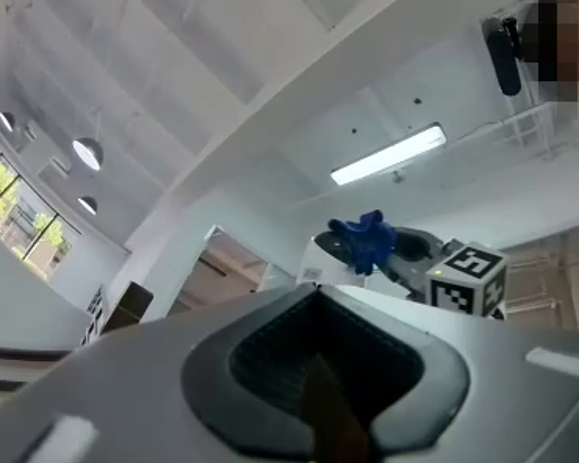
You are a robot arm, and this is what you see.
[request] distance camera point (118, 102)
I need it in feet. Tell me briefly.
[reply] Estimated at 10.3 ft.
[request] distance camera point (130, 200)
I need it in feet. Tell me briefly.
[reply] Estimated at 16.8 ft.
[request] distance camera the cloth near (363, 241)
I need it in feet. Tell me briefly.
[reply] Estimated at 1.1 ft.
